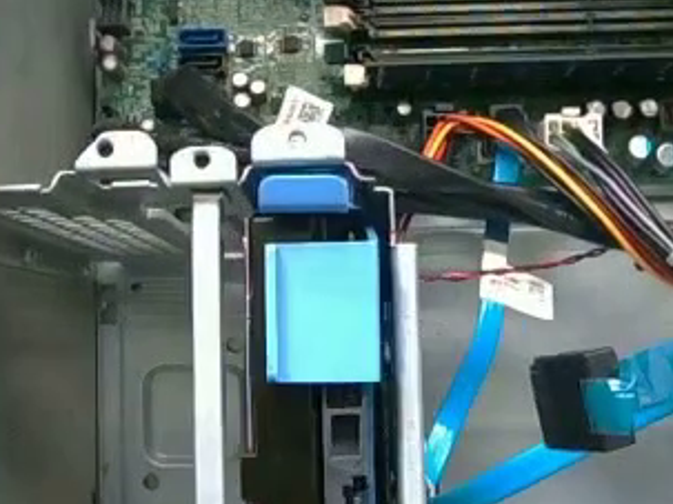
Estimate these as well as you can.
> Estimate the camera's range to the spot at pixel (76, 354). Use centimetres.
28.8cm
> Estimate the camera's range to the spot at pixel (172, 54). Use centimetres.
30.9cm
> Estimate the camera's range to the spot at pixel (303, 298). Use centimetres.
16.2cm
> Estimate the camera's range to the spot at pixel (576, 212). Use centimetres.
25.7cm
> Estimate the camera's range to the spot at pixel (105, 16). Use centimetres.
30.2cm
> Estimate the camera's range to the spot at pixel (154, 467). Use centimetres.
31.0cm
